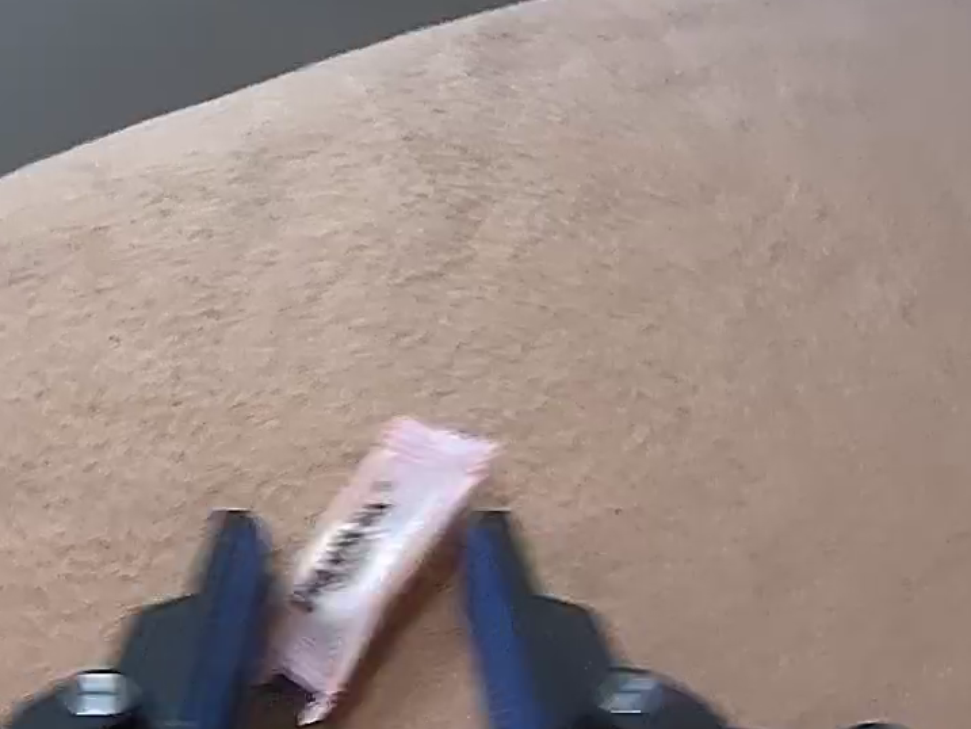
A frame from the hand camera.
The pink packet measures 1.5cm across.
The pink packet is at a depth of 12.4cm.
